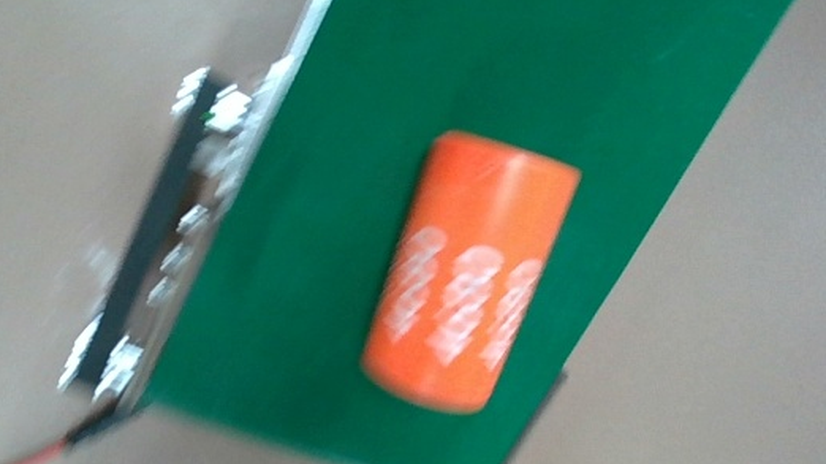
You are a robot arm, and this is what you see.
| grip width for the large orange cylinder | 47 mm |
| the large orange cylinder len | 89 mm |
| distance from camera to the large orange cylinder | 192 mm |
